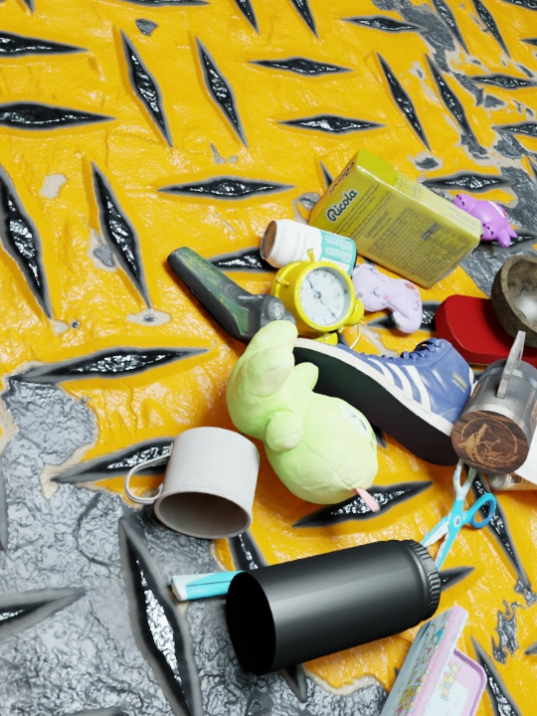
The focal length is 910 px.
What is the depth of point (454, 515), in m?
0.95
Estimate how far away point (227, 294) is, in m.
0.91
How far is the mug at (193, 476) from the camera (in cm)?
80.1
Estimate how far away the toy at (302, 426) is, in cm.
86.4
